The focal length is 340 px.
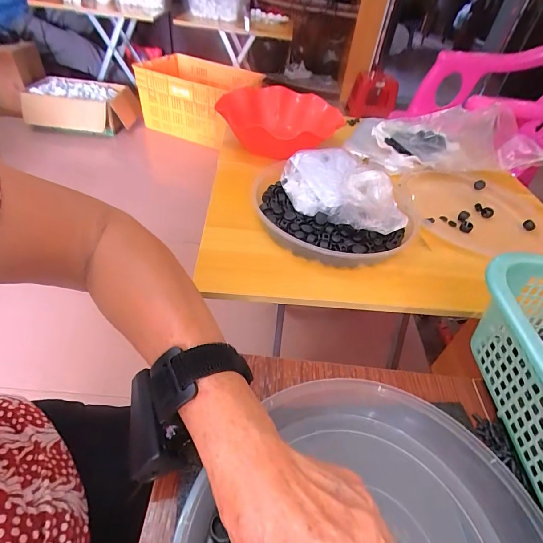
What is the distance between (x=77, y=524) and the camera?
10.99 inches

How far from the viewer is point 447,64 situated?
3.863 feet

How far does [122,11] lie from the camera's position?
167.6cm

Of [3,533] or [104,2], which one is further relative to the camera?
[104,2]

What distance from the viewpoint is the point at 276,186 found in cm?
52.8

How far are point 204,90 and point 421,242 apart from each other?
146.0 centimetres

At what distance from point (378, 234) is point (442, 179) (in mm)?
245

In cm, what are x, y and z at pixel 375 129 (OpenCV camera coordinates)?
(22.6, -30.8, 73.6)

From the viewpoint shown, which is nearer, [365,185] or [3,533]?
[3,533]

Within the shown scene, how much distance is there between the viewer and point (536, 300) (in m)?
0.353

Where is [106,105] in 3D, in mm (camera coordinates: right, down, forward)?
(-801, -805, 1646)

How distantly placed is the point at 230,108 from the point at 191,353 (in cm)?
49.1

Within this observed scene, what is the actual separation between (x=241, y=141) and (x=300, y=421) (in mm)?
489

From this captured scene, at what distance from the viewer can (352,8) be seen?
2.273 m

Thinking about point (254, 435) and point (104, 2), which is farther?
point (104, 2)

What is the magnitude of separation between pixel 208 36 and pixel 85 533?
2510 millimetres

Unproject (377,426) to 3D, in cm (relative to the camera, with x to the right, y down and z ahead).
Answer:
(8.8, 12.8, 28.1)

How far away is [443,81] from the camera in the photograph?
1222 millimetres

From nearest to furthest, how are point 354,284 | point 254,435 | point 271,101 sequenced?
point 254,435, point 354,284, point 271,101

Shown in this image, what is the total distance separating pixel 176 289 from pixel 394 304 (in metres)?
0.266

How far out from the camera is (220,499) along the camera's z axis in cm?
17.4

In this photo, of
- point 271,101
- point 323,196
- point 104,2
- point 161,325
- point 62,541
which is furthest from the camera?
point 104,2

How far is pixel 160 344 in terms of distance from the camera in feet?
0.730
